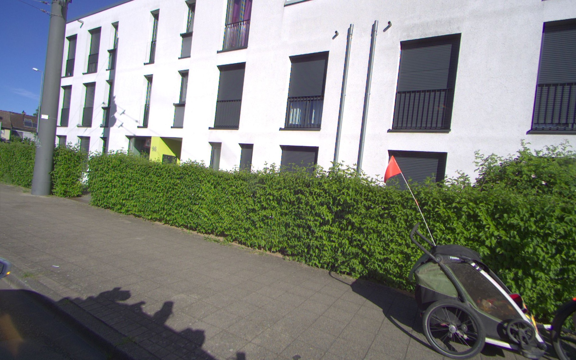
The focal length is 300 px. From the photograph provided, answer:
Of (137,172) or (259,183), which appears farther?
(137,172)

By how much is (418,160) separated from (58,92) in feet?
38.1

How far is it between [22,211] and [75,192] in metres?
3.45

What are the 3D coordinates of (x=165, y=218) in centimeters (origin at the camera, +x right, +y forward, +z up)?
(-302, 721, -71)

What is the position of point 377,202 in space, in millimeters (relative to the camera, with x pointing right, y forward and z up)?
(1368, 4582, -222)

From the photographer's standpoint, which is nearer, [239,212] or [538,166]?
[538,166]

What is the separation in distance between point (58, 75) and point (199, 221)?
7.83 metres

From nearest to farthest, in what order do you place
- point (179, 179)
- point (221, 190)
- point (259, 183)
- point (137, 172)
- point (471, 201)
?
point (471, 201) < point (259, 183) < point (221, 190) < point (179, 179) < point (137, 172)

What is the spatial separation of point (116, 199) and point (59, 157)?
359 centimetres

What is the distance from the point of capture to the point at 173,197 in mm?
7038

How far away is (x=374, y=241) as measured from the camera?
15.1ft

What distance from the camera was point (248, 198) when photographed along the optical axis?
233 inches

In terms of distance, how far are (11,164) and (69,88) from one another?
7748mm

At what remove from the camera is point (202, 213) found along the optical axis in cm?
665

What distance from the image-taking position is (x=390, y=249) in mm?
4426

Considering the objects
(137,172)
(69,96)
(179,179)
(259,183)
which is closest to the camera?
(259,183)

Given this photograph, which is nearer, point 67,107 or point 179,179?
point 179,179

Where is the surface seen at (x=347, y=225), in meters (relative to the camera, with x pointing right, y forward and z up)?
(0.94, 4.78, -0.58)

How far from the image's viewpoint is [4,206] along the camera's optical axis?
745 cm

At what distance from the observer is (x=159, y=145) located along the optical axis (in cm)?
1294

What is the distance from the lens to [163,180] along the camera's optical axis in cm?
723

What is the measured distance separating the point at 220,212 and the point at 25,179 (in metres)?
10.0

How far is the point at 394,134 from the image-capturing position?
26.0ft
